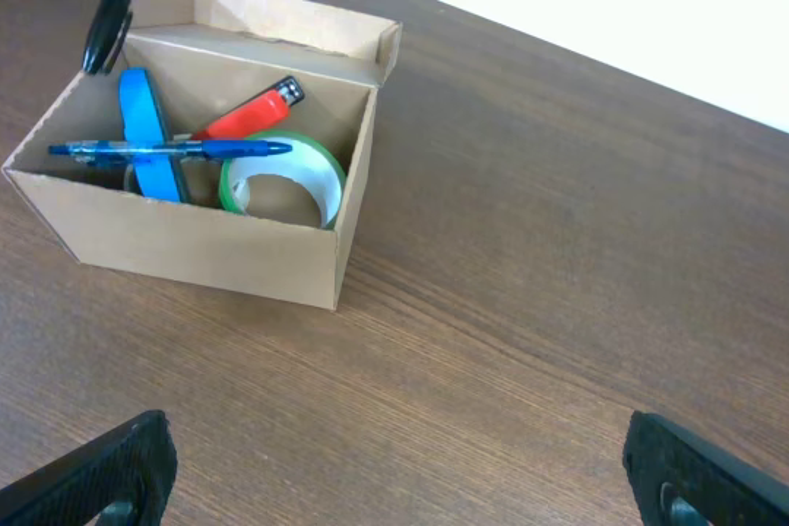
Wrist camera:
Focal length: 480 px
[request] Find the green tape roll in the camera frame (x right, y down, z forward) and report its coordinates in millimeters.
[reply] (-73, -74, 367)
